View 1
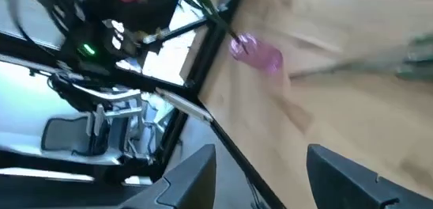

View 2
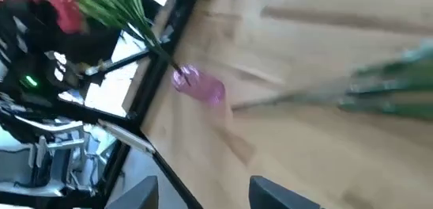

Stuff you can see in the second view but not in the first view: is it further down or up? up
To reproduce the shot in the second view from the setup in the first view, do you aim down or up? up
